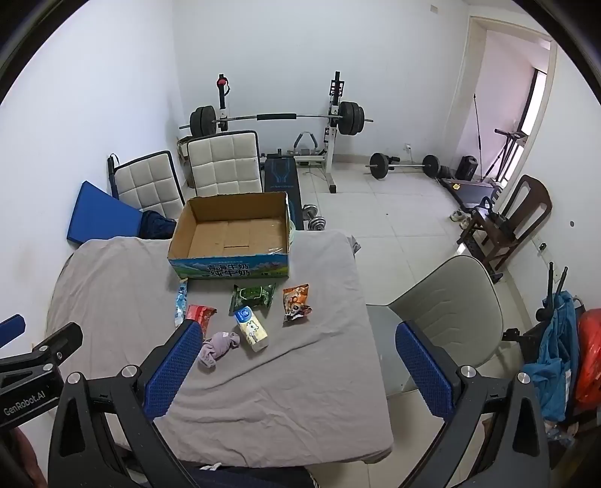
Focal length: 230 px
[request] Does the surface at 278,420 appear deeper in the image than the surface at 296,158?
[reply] No
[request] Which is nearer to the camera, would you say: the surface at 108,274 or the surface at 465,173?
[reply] The surface at 108,274
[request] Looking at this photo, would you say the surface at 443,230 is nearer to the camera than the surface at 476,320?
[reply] No
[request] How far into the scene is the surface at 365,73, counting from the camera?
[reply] 1.65 m
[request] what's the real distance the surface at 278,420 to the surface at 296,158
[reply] 2.28 m
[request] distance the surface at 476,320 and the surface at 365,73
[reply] 2.26 m
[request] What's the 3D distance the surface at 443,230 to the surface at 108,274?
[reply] 2.45 m
